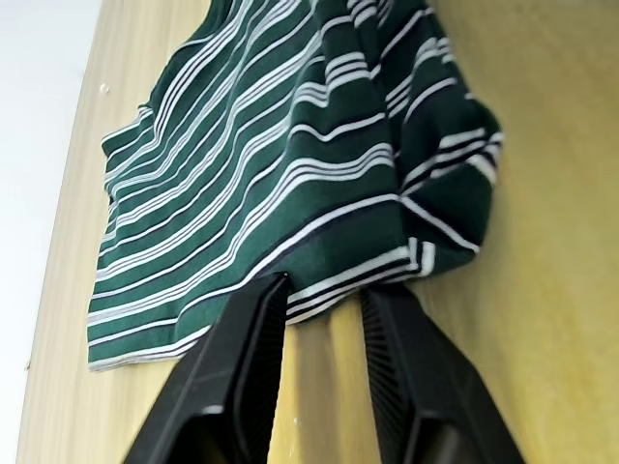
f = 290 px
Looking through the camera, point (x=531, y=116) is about 80 millimeters away.
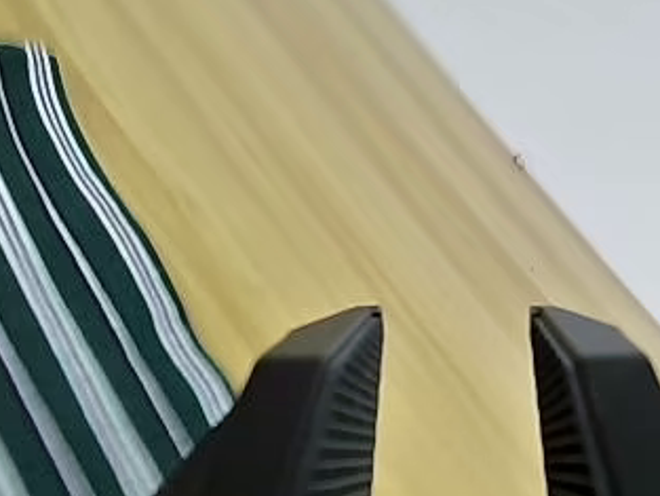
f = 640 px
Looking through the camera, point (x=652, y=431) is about 60 millimeters away.
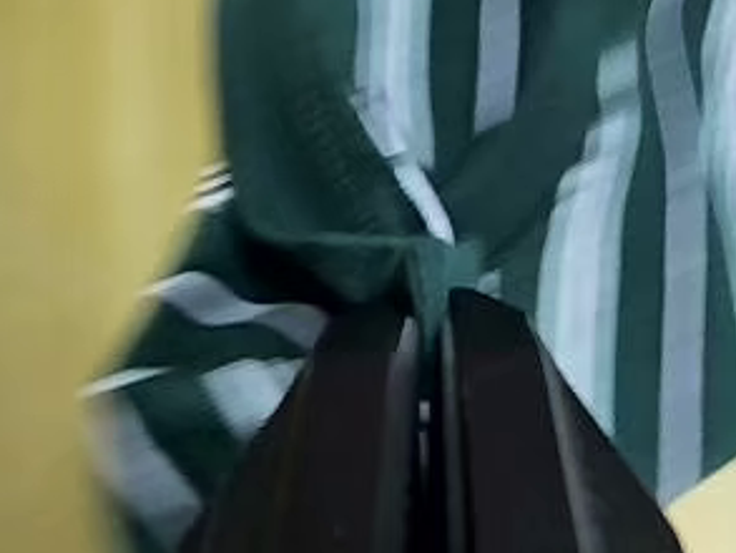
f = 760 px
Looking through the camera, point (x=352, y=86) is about 143 millimeters away.
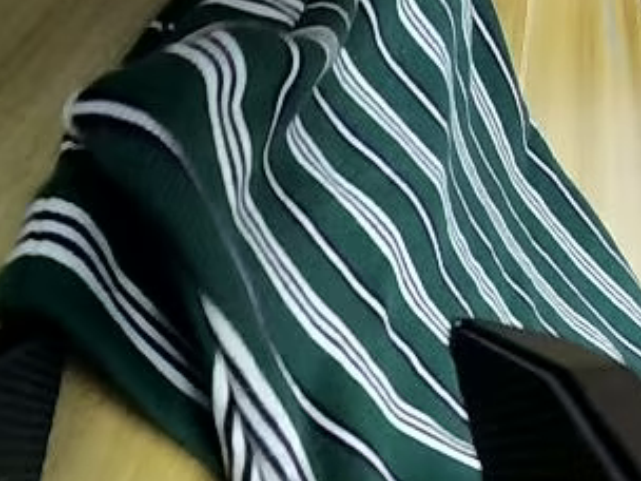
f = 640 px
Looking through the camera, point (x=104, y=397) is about 100 millimeters away.
